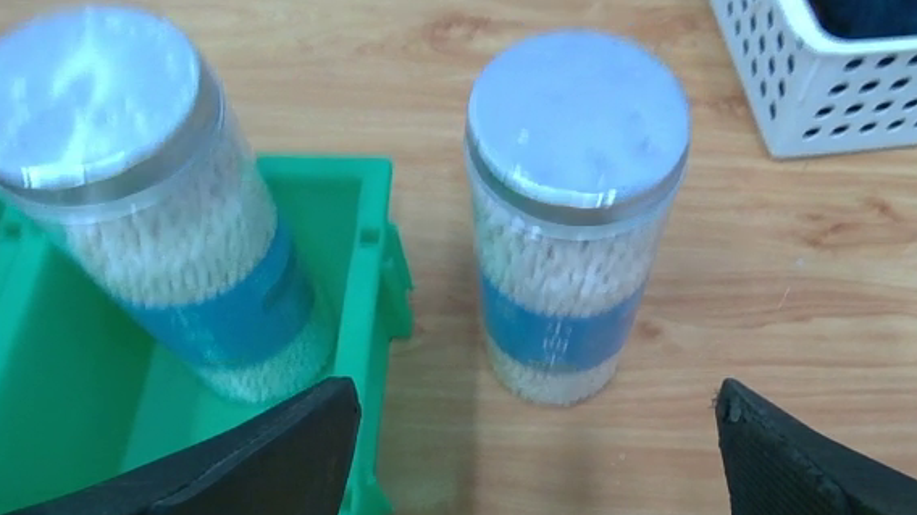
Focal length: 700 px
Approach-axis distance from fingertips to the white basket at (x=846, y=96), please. around 0.19 m
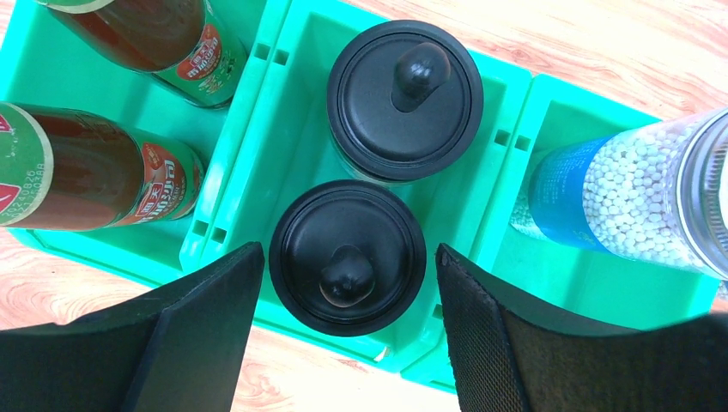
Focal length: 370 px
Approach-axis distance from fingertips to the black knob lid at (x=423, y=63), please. around 0.01 m
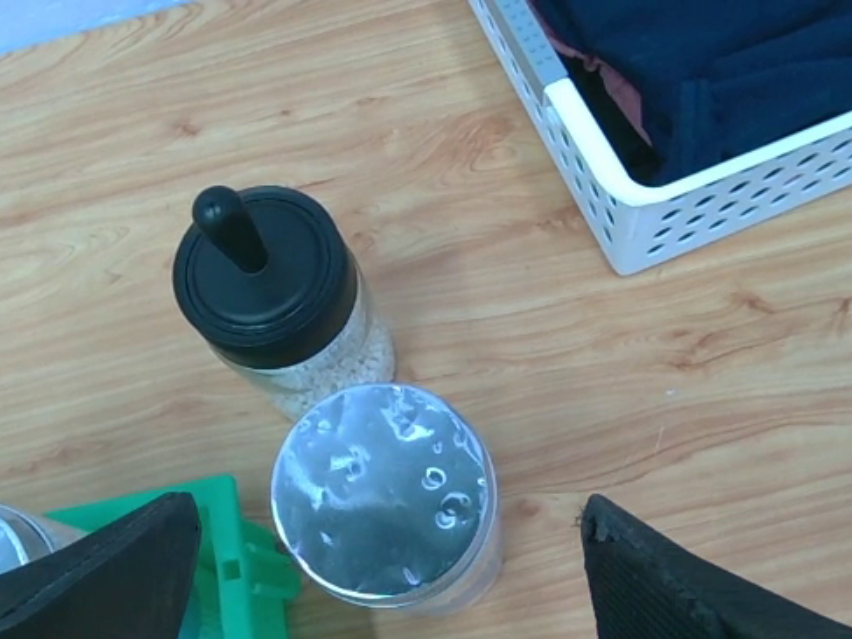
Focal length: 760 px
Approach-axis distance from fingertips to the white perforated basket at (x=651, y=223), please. around 0.17 m
